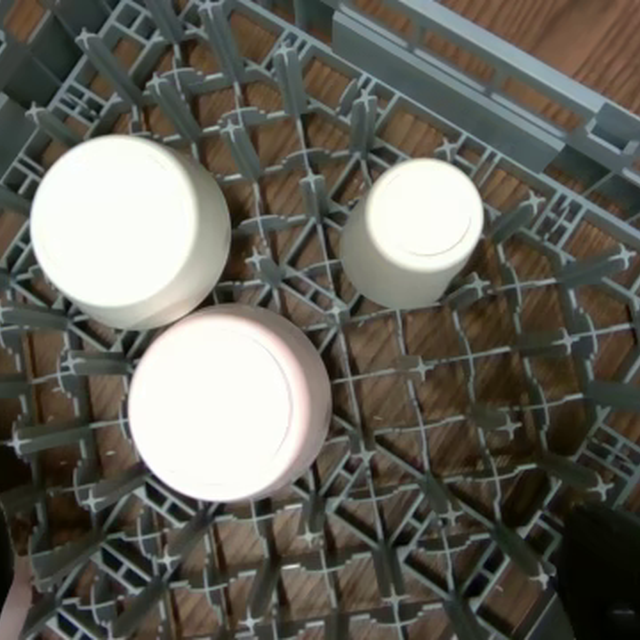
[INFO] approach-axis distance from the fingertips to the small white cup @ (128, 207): 24.4 cm
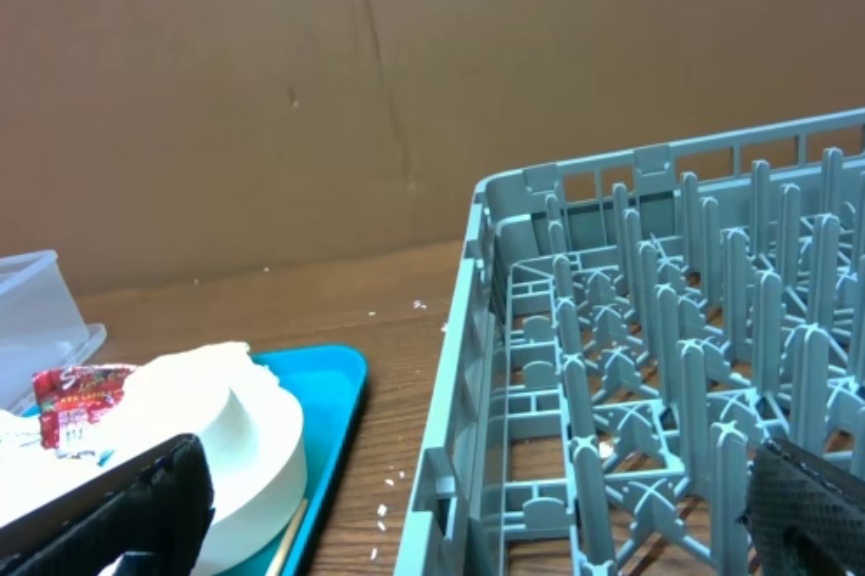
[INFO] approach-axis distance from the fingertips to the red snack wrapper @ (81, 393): 26.6 cm
